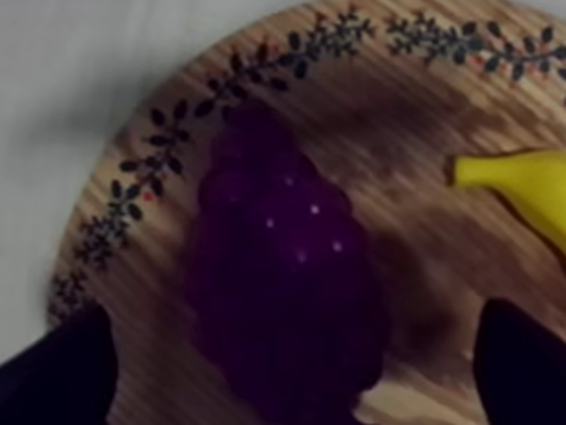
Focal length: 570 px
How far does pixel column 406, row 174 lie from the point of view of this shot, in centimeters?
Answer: 21.4 cm
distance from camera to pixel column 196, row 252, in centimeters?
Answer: 18.4 cm
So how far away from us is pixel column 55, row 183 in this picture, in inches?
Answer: 9.1 in
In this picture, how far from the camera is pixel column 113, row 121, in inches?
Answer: 9.0 in
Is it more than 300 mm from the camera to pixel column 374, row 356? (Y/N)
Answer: N
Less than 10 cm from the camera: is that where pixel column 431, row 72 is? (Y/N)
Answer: N
